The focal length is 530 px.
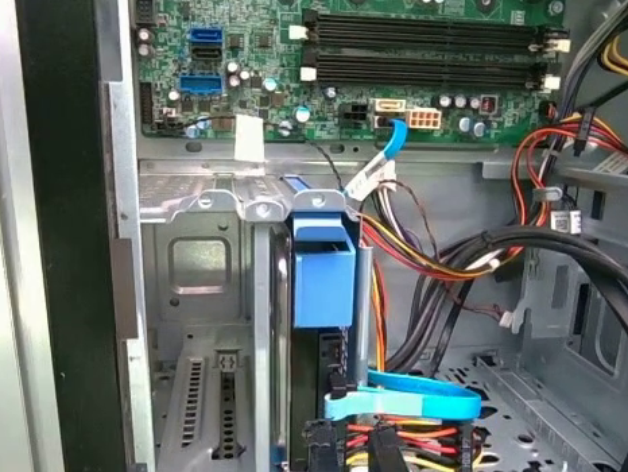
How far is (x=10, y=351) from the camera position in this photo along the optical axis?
335 millimetres

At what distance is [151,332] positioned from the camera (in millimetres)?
341

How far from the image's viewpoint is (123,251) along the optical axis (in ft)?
0.529

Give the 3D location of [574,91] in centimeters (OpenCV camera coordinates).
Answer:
(15.9, -8.8, 32.8)

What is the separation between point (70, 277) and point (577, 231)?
0.903 feet

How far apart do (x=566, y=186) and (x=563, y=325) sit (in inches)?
3.31

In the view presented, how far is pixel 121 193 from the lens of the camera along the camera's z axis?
0.158 meters

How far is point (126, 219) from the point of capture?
16.0 cm

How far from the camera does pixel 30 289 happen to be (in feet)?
1.077

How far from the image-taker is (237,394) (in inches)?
11.42

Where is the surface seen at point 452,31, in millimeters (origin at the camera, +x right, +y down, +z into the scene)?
(81, -119, 315)

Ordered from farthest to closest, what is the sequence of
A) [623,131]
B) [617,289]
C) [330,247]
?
1. [623,131]
2. [617,289]
3. [330,247]

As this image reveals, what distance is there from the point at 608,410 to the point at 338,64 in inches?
9.58

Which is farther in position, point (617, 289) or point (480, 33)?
point (480, 33)

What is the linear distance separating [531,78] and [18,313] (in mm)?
349

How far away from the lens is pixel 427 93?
1.054 ft

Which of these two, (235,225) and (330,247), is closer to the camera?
(330,247)
